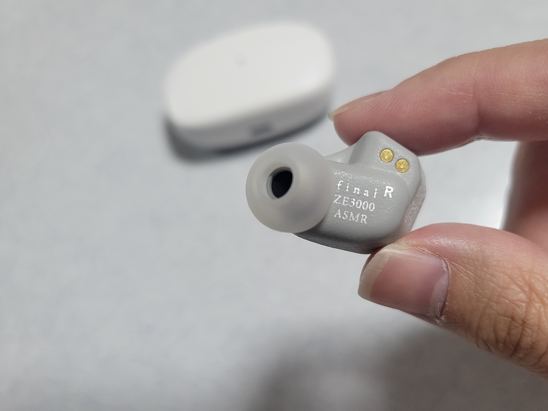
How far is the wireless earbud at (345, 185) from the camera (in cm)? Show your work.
Edges: (245, 192), (425, 192)
Actual size ≈ 2.8 cm
Apparent size = 425 - 245 = 180 px
Focal length ≈ 470 px
Distance = focal length * actual size / apparent size = 470 * 2.8 / 180 = 7.3 cm
